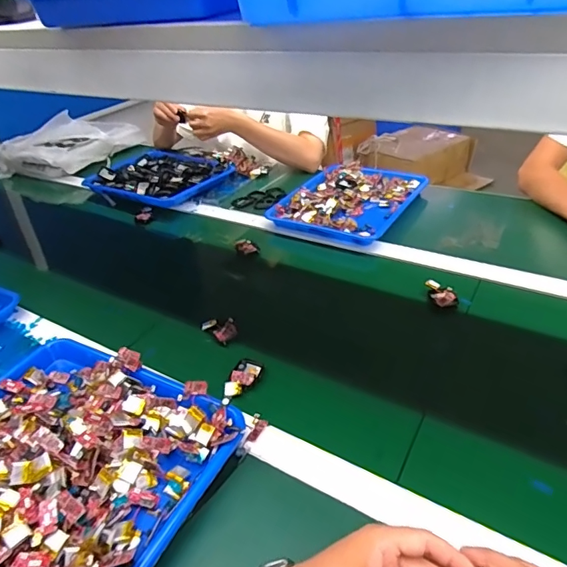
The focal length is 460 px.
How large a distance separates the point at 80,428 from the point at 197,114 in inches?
30.34

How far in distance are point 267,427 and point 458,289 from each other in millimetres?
360

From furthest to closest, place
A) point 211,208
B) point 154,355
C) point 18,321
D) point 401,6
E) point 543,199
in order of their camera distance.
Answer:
point 211,208, point 543,199, point 18,321, point 154,355, point 401,6

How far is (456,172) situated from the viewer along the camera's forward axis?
238.9cm

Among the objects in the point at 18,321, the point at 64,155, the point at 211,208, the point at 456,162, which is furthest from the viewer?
the point at 456,162

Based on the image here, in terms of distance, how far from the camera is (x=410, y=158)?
7.761 ft

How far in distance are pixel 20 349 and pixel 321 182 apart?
66.0cm

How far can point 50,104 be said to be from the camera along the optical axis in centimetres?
129.2

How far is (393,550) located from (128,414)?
317mm

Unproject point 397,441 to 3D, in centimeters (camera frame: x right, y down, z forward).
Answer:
(12.5, 17.0, 51.5)

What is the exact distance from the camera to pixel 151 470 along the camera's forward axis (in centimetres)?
48.6

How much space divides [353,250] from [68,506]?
57.7cm

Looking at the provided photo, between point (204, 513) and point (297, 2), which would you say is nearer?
point (297, 2)

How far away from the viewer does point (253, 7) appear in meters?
0.264

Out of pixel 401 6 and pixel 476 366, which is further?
pixel 476 366

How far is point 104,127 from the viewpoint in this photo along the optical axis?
4.454 ft

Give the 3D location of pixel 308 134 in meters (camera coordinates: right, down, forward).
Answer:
(0.061, -0.365, 1.105)

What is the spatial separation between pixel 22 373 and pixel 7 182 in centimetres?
92.8

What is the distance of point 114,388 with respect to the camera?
56.8cm

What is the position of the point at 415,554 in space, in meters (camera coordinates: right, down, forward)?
(0.101, 0.206, 0.366)

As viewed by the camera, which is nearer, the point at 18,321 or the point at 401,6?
the point at 401,6

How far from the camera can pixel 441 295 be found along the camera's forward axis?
0.692m

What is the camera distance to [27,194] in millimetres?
1300
